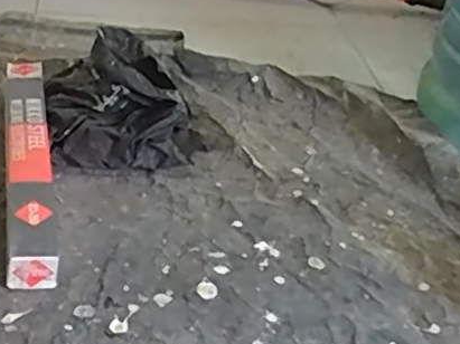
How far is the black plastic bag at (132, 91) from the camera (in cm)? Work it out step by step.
Edges: (45, 104), (189, 105)
Physical size ≈ 16.3 cm
Size in the image = √((189 - 45)² + (105 - 104)²) = 144 px
Focal length ≈ 690 px
Depth = focal length · physical size / size in the image = 690 · 16.3 / 144 = 78.1 cm
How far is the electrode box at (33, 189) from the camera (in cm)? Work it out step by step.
Edges: (29, 62), (32, 289)
Physical size ≈ 24.2 cm
Size in the image = √((32 - 29)² + (289 - 62)²) = 227 px
Depth = focal length · physical size / size in the image = 690 · 24.2 / 227 = 73.6 cm
